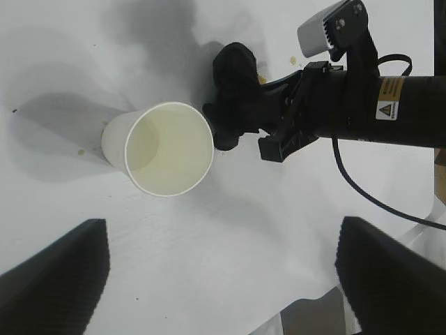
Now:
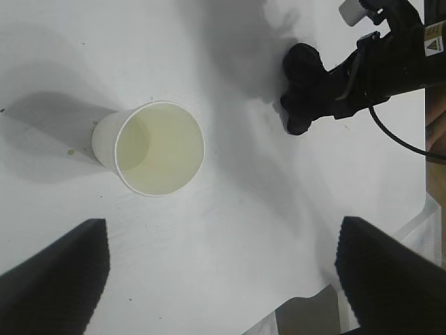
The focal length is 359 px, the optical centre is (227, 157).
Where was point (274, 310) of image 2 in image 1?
[280, 312]
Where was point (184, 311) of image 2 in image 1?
[190, 312]
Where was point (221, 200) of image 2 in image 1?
[228, 201]
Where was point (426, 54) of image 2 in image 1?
moved
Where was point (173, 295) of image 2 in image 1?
[179, 295]
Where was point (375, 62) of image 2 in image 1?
moved
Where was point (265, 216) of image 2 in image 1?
[272, 218]
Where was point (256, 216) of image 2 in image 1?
[262, 217]
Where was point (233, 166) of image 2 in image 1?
[240, 167]
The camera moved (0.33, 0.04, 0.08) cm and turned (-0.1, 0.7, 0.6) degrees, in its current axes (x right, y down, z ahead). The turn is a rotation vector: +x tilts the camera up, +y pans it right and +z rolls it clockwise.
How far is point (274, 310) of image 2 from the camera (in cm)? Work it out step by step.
Match in image 1: (280, 312)
Lens distortion: small
With the camera's turn undone = (280, 312) rotated by (0.1, -0.7, -0.6) degrees = (277, 310)
Parallax in x = 277 - 274 = 3 px, too small to triangulate
Estimated depth ≈ 47.7 cm
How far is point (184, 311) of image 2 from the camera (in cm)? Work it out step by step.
Match in image 1: (190, 312)
Lens distortion: small
With the camera's turn undone = (190, 312) rotated by (0.1, -0.7, -0.6) degrees = (187, 312)
Parallax in x = 187 - 184 = 3 px, too small to triangulate
Estimated depth ≈ 38.2 cm
